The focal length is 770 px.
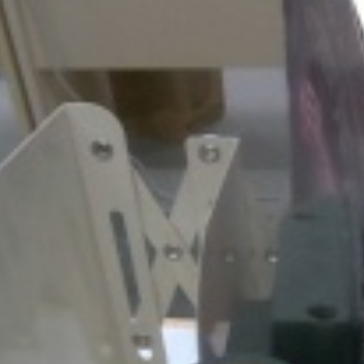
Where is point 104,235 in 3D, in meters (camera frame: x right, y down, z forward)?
(-0.035, 0.025, 0.372)

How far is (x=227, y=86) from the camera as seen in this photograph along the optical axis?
232.6 centimetres

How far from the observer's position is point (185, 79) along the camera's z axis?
79.64 inches

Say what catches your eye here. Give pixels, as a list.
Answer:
- dark upright book (326, 114)

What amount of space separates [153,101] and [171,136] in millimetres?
104

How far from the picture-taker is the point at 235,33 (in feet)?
5.159

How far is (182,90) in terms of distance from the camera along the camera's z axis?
2015 millimetres

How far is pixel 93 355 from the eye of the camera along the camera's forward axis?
0.380 meters

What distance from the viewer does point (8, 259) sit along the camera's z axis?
0.304 m

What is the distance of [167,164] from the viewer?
6.420 ft

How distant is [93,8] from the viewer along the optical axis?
1628 mm

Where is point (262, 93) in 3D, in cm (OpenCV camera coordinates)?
(24.5, -25.9, 226.7)
